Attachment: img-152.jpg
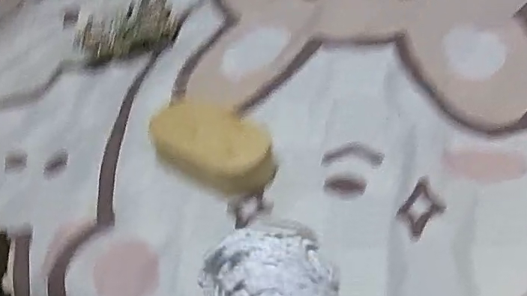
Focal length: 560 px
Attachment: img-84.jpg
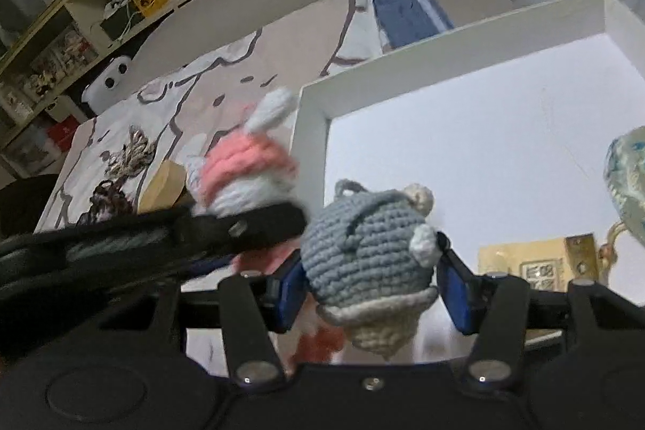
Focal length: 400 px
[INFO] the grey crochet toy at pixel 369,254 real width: 1.5 inches
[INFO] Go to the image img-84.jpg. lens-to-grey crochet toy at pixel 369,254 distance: 4.4 inches
